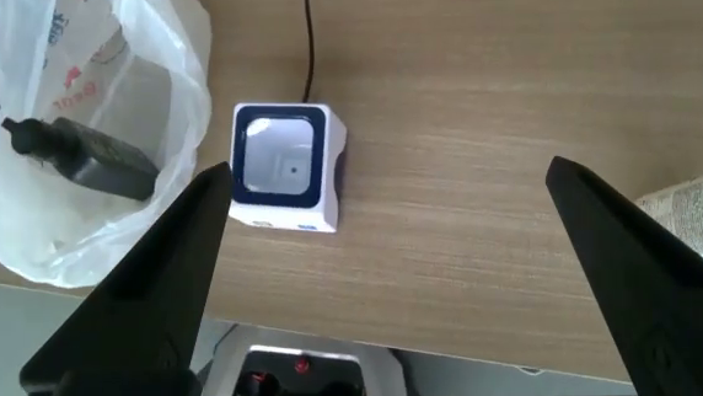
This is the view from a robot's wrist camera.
(1) Camera-to-spot at (357, 54) range?
Solution: 43.8 cm.
(2) What distance separates the spot at (132, 170) from the camera?
Solution: 40.9 cm.
(3) distance from the spot at (145, 55) to the spot at (193, 114)?
Solution: 10.3 cm.
(4) I wonder if the spot at (463, 112) is further away from the camera than the spot at (288, 15). Reply YES or NO.
Solution: NO.
(5) Of the spot at (145, 55) and the spot at (278, 201), which has the smaller depth?
Solution: The spot at (278, 201).
